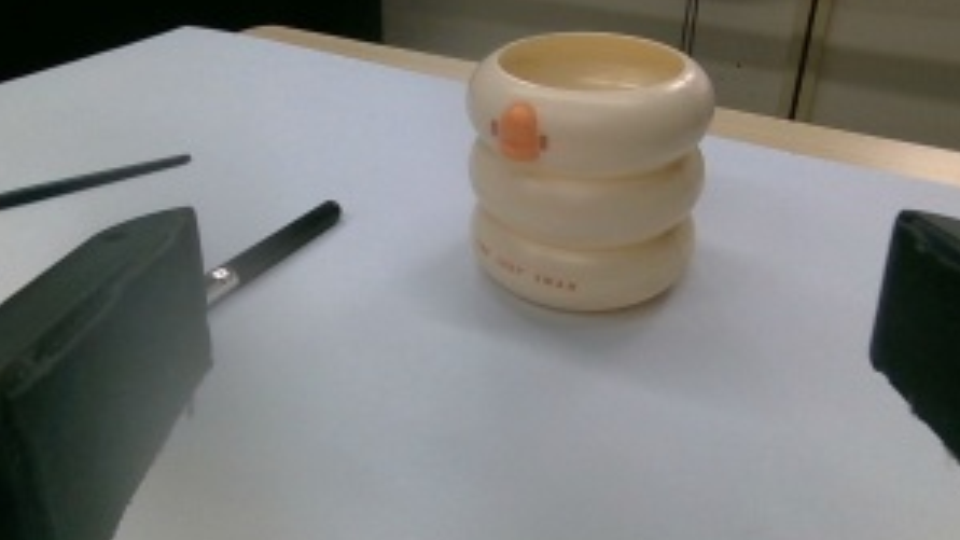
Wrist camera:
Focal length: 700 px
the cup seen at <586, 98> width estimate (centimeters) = 10
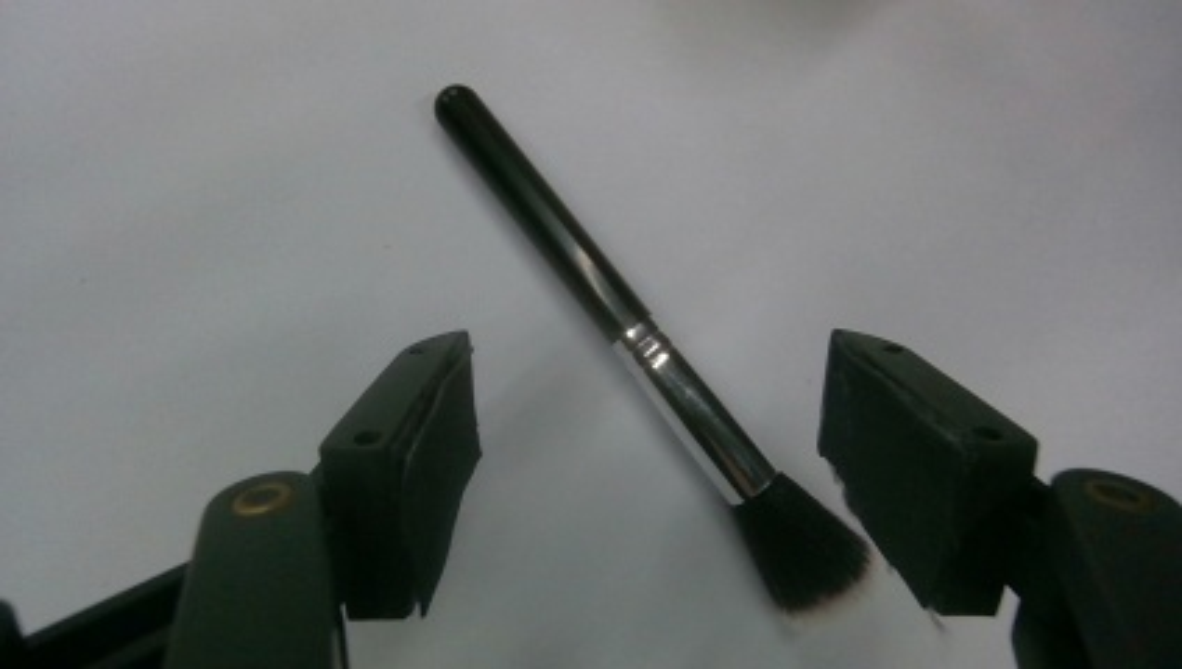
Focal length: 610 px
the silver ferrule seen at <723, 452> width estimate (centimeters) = 1
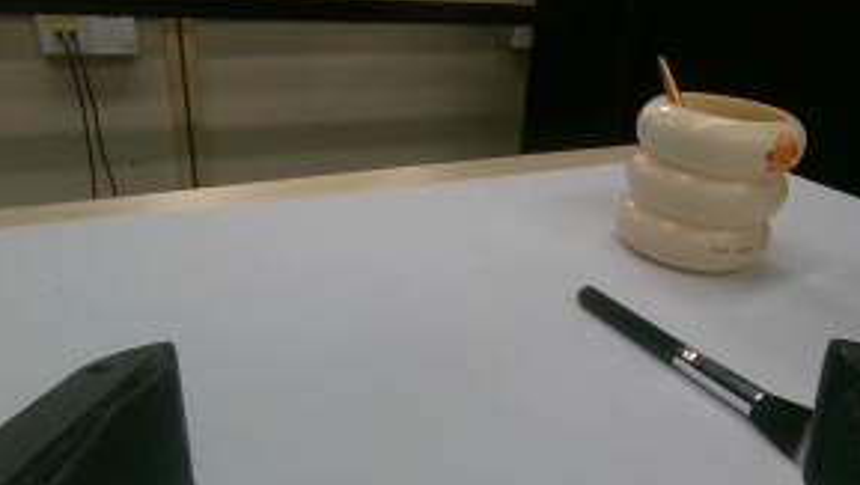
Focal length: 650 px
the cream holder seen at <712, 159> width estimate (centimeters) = 10
